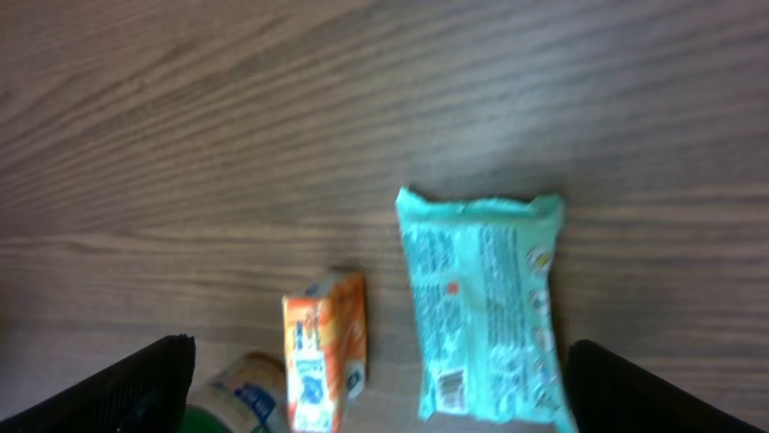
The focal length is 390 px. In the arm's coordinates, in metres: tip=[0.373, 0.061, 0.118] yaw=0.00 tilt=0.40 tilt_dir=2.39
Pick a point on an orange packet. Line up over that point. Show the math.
Orange packet: pixel (325, 312)
Spot straight below the gripper: (443, 257)
Gap right in the image: about -0.053 m
Gap up in the image: about -0.026 m
Image right, in the arm's axes = (cos(yaw), sin(yaw)) = (cos(0.00), sin(0.00)) = (1.000, 0.000)
Image up, in the arm's axes = (-sin(yaw), cos(yaw)) = (0.000, 1.000)
Move = gap right * image right + gap up * image up = -0.053 * (1.000, 0.000) + (-0.026) * (0.000, 1.000) = (-0.053, -0.026) m
Target = tip + move = (0.373, 0.061) + (-0.053, -0.026) = (0.320, 0.035) m
Distance to move = sqrt((-0.053)^2 + (-0.026)^2) = 0.059 m
Already lined up (within 0.02 m)? 0.059 >= 0.02, so no
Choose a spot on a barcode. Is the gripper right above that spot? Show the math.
Barcode: pixel (452, 386)
Spot straight below the gripper: (443, 257)
Gap right in the image: about 0.006 m
Gap up in the image: about -0.069 m
Image right, in the arm's axes = (cos(yaw), sin(yaw)) = (cos(0.00), sin(0.00)) = (1.000, 0.000)
Image up, in the arm's axes = (-sin(yaw), cos(yaw)) = (0.000, 1.000)
Move = gap right * image right + gap up * image up = 0.006 * (1.000, 0.000) + (-0.069) * (0.000, 1.000) = (0.006, -0.069) m
Target = tip + move = (0.373, 0.061) + (0.006, -0.069) = (0.379, -0.008) m
Distance to move = sqrt(0.006^2 + (-0.069)^2) = 0.069 m
Lined up (within 0.02 m)? 0.069 >= 0.02, so no
